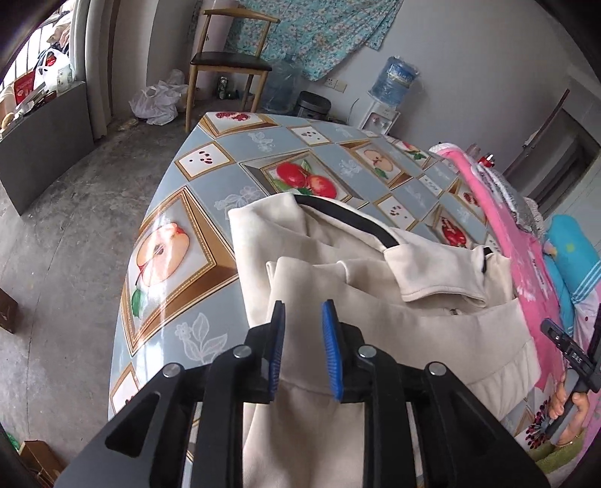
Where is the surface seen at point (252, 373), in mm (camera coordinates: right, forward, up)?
(-17, 72, -42)

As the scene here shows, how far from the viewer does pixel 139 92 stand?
821 millimetres

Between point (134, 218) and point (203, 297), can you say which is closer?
point (203, 297)

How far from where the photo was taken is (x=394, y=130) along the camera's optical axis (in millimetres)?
1699

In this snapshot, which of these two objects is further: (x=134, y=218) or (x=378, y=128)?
(x=378, y=128)

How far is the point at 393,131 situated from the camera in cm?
171.0

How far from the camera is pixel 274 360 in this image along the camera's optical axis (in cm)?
7.8

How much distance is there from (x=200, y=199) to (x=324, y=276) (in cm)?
15.6

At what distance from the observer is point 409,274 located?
0.707ft

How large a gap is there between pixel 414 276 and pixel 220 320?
187mm

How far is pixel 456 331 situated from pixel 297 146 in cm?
34.4

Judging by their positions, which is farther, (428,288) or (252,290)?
(428,288)

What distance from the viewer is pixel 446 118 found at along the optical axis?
1.52 metres

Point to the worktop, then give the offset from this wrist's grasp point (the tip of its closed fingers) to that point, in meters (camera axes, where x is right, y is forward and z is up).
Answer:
(210,180), offset (-0.104, 0.116, 0.118)

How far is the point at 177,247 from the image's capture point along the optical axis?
7.61 inches

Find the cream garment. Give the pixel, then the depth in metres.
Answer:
[338,285], 0.176 metres

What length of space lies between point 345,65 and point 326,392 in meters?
1.92

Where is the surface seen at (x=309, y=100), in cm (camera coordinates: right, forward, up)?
(6.3, 128.6, 99.9)

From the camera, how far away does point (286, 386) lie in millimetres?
120
